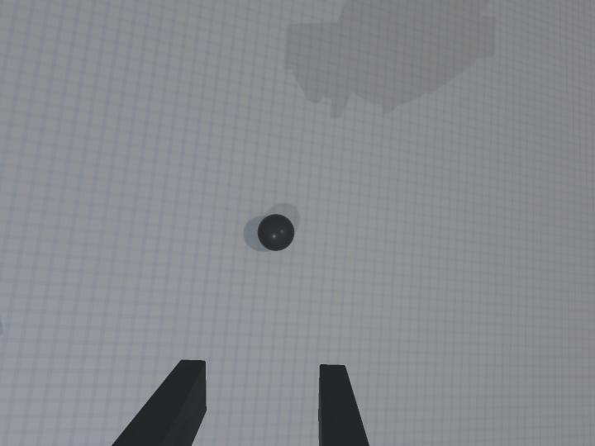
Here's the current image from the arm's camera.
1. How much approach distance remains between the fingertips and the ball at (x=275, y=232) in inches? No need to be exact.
8 inches
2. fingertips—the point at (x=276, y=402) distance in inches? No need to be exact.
10 inches
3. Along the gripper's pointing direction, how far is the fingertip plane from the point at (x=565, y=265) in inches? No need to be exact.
13 inches
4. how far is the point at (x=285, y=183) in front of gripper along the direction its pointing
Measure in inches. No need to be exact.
10 inches
